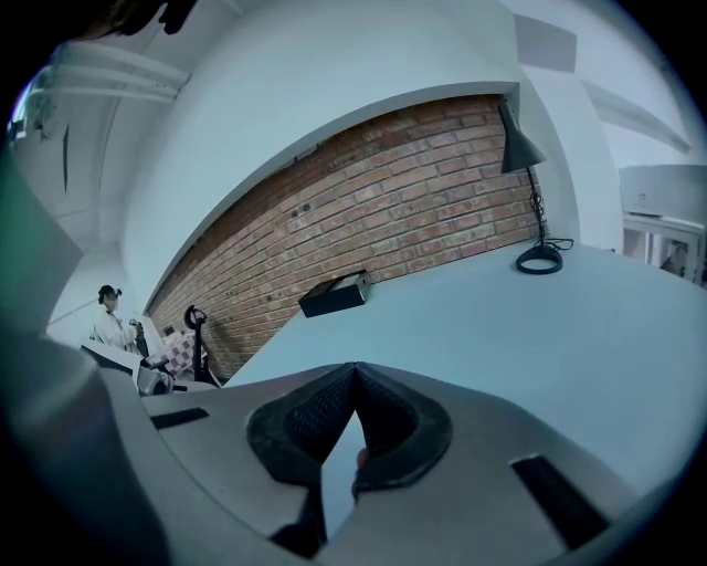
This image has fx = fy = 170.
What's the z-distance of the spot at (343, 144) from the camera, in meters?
0.602
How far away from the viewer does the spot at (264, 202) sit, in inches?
30.0
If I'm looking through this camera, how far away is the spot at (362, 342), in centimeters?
38.2
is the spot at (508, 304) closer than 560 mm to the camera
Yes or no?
yes
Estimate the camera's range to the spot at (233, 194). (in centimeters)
66.5
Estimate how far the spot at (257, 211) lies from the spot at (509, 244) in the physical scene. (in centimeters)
124.3
